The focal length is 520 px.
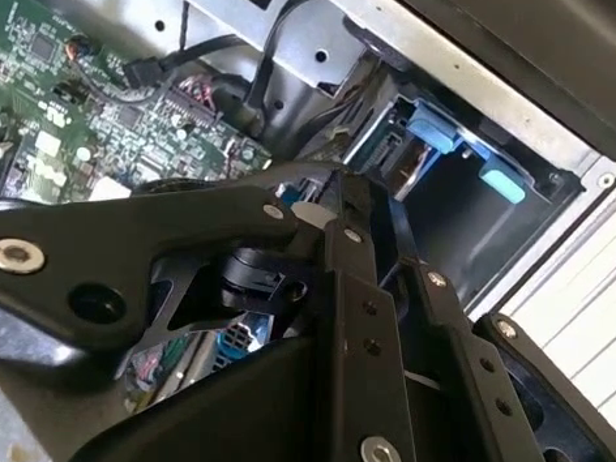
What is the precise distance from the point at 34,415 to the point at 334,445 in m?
0.036

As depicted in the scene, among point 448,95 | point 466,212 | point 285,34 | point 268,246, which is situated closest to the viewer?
point 268,246

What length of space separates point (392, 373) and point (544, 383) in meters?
0.042

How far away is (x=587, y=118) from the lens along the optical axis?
5.94 inches

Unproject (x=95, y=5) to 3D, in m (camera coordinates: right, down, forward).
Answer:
(-0.123, -0.131, 0.308)

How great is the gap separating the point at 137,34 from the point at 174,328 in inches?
10.37

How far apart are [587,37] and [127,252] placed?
13.6cm

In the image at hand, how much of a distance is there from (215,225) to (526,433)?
0.208 feet

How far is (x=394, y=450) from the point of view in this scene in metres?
0.066

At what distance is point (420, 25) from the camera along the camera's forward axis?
14.5cm

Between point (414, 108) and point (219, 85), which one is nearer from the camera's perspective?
point (414, 108)

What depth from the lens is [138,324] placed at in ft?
0.232

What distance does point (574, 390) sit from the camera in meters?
0.101

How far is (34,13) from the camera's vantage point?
0.302m

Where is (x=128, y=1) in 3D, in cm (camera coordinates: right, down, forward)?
(-10.3, -13.3, 30.5)

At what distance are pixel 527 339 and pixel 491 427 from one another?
0.146ft

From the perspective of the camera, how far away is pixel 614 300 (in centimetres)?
36.0

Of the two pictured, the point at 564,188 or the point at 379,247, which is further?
the point at 564,188

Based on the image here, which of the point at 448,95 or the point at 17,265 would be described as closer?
the point at 17,265

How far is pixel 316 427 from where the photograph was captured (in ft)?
0.226

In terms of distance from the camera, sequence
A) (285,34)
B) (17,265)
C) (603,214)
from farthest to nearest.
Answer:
(603,214) > (285,34) > (17,265)

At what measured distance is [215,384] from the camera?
0.073 meters

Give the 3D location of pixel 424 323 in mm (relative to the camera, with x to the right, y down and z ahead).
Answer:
(24, 19, 106)
